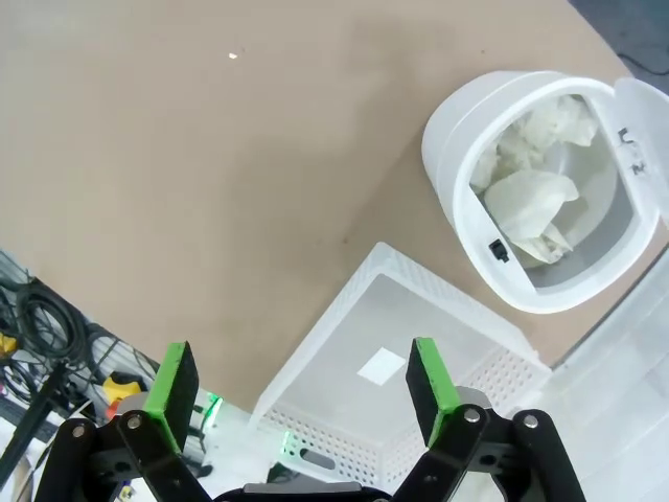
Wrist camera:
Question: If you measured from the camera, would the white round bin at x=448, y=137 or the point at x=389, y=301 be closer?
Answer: The white round bin at x=448, y=137, it seems.

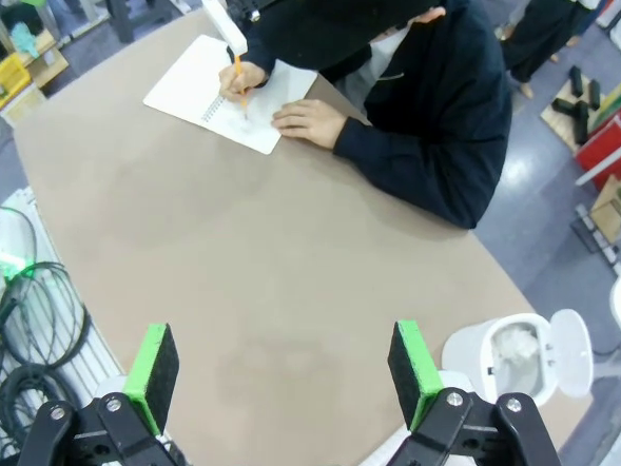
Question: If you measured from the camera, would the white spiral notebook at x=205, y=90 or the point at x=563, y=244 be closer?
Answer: The white spiral notebook at x=205, y=90, it seems.

